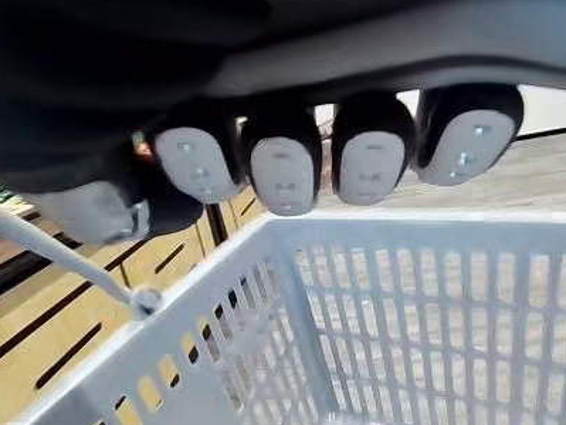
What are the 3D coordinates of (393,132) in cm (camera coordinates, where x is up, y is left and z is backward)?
(1.4, -2.0, -7.5)

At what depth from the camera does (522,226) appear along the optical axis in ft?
0.758

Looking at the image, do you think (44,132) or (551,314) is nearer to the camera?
(44,132)

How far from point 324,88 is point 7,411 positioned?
809 mm

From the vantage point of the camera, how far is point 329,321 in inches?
13.14

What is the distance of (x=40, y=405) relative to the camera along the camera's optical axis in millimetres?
196

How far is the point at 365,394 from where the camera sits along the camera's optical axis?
337 mm

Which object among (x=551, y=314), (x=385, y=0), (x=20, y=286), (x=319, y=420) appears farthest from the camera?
(x=20, y=286)

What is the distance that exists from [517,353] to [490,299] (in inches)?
1.42

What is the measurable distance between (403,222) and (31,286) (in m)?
0.712

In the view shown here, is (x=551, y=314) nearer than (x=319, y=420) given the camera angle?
Yes

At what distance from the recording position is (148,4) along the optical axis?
5.3 centimetres

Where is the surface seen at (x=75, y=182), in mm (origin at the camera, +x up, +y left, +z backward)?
(5, 38, -79)

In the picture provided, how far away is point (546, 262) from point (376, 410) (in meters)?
0.179

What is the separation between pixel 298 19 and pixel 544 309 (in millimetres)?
254

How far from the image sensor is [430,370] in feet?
0.997

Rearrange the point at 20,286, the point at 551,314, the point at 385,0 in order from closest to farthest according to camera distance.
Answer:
the point at 385,0 → the point at 551,314 → the point at 20,286

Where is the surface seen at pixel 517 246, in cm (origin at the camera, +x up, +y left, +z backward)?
(-1.9, -13.2, -23.8)

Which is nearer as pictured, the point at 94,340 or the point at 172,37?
the point at 172,37

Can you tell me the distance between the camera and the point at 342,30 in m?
0.062

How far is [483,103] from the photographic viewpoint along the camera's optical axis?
0.072 metres

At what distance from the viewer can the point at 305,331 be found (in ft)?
1.105

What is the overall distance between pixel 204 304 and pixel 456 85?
22.1cm
